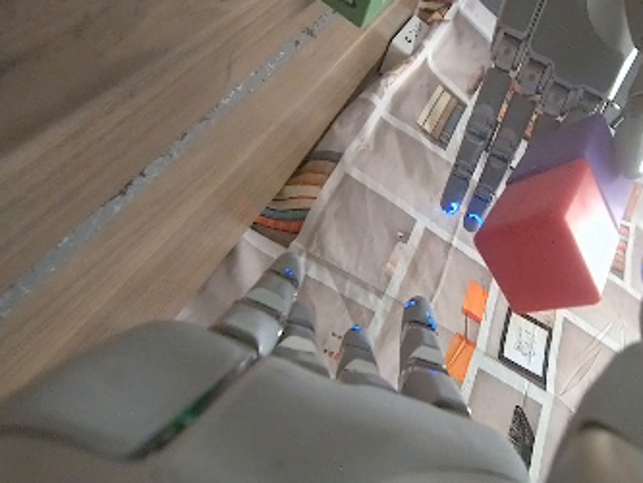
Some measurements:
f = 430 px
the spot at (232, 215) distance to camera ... 558 mm
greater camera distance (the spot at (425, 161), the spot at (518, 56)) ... the spot at (425, 161)
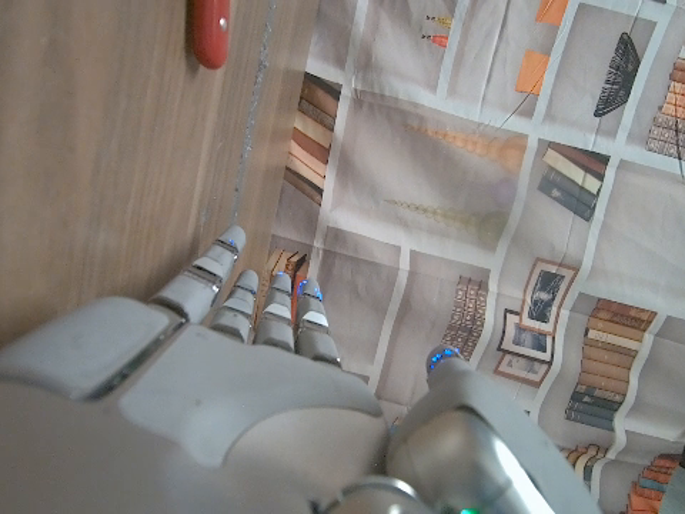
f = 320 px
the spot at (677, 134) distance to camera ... 554 mm
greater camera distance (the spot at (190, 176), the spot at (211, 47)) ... the spot at (190, 176)
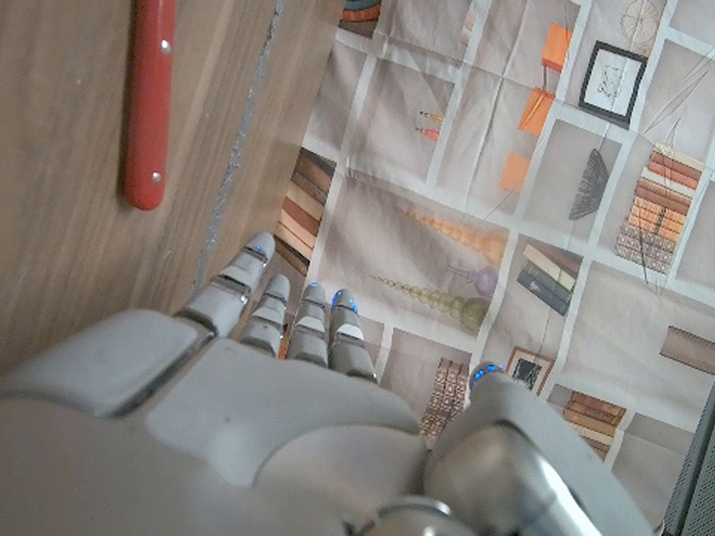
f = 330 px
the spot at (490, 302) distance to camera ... 565 mm
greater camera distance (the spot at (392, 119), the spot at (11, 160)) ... the spot at (392, 119)
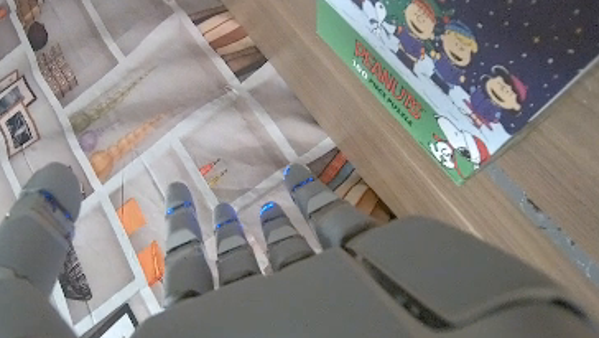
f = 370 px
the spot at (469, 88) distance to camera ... 206 mm
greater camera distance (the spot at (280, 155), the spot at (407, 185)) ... the spot at (280, 155)
